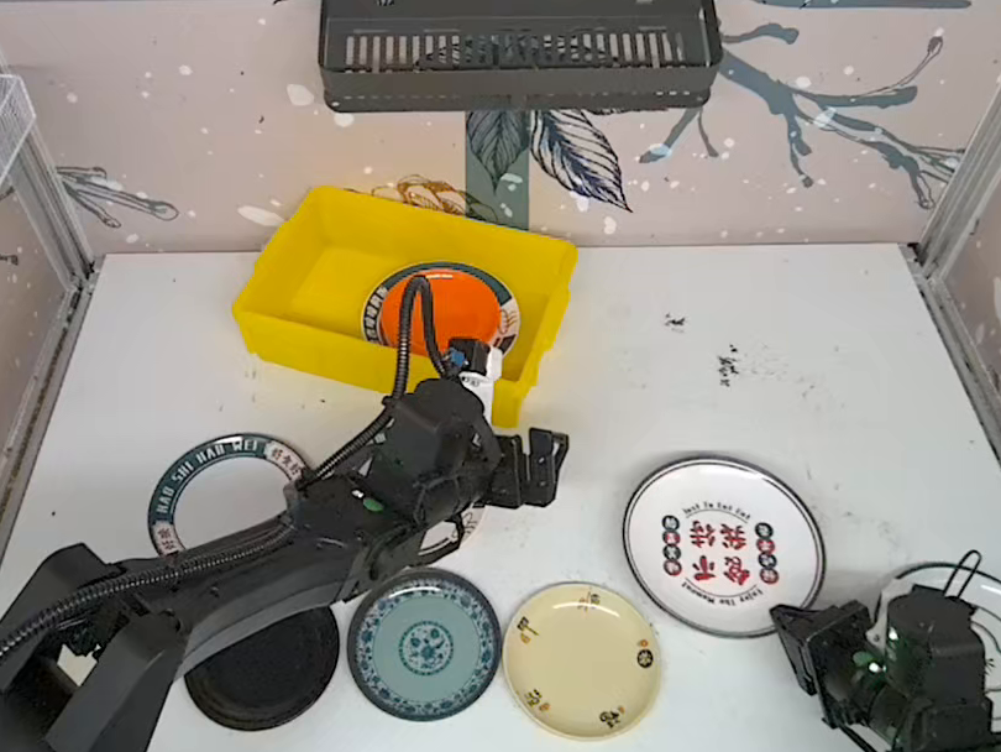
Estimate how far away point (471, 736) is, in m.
0.84
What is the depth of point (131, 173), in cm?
119.7
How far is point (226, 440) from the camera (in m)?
1.04
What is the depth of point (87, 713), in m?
0.44
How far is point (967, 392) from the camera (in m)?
1.11
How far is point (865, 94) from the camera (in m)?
1.12
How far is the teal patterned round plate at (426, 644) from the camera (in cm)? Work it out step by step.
Edges: (371, 698), (480, 590)
Actual size: about 14.7 cm
Size in pixels = sqrt((480 - 371)^2 + (698 - 590)^2) = 153 px
Focal length: about 900 px
Depth = focal length * actual size / size in pixels = 900 * 14.7 / 153 = 86.5 cm
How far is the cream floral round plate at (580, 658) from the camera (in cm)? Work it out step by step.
Edges: (523, 716), (638, 601)
Actual size: about 15.8 cm
Size in pixels = sqrt((638 - 523)^2 + (716 - 601)^2) = 163 px
Depth = focal length * actual size / size in pixels = 900 * 15.8 / 163 = 87.2 cm
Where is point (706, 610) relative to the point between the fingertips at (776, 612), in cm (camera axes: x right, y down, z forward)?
-6.8, -0.2, 0.0
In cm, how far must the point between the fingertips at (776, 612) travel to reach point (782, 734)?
10.8
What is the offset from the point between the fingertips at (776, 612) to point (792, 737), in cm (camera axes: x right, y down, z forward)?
0.0, 10.2, -4.2
